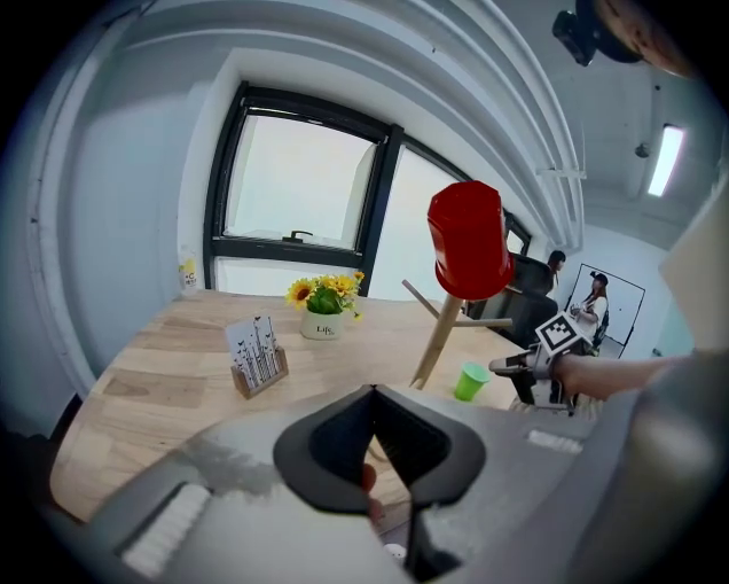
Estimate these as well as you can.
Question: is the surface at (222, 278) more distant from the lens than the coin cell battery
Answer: I can't find the coin cell battery in this picture.

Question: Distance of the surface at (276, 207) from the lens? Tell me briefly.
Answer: I'd say 34.0 in.

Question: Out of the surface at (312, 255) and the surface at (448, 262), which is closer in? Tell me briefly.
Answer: Closer: the surface at (448, 262)

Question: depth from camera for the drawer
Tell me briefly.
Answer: This photo doesn't show any drawer.

